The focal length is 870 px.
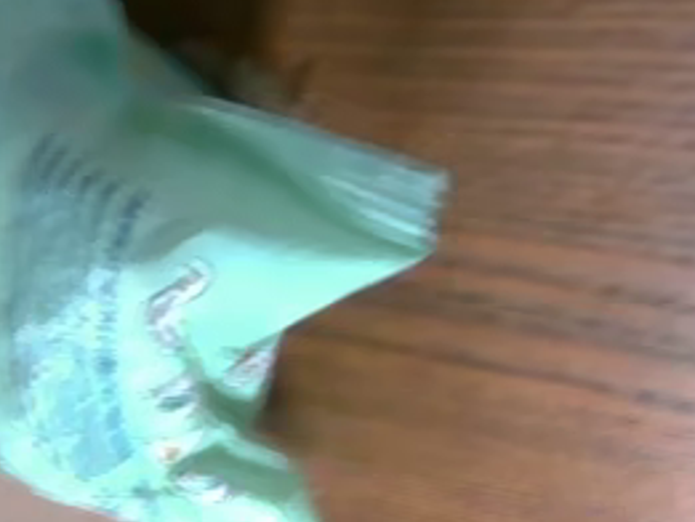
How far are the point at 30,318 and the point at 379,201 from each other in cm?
4.4

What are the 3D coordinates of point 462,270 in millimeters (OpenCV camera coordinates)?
(17, 2, 142)

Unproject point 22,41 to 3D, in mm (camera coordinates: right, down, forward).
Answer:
(-41, -28, 104)

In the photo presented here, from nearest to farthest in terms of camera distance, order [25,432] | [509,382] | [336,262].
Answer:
[336,262]
[25,432]
[509,382]

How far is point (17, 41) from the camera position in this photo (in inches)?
4.09

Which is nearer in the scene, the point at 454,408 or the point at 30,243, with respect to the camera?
the point at 30,243

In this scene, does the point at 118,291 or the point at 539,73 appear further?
the point at 539,73

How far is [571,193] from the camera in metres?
0.130

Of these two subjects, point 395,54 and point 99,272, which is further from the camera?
point 395,54

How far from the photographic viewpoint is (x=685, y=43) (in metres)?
0.113

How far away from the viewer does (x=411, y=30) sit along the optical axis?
12.0cm

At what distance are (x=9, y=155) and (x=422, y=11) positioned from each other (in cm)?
5.7

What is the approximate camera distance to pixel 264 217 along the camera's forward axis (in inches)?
3.43

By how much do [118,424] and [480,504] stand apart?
9.4cm

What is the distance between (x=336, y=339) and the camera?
15.8 cm

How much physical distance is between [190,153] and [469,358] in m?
0.078

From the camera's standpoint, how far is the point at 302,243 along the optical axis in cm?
8.6

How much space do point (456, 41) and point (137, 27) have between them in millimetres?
48

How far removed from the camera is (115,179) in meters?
0.091

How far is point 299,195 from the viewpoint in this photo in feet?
0.291

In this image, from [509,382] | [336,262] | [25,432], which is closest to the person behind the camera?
[336,262]

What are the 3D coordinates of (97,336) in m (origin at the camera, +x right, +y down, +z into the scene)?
(-0.028, 0.009, 0.095)
